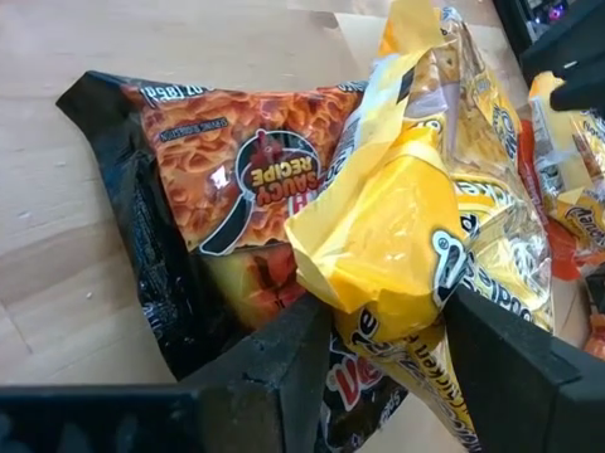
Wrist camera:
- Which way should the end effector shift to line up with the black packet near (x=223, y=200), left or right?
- Left
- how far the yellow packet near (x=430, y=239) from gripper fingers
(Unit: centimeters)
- 2.5 centimeters
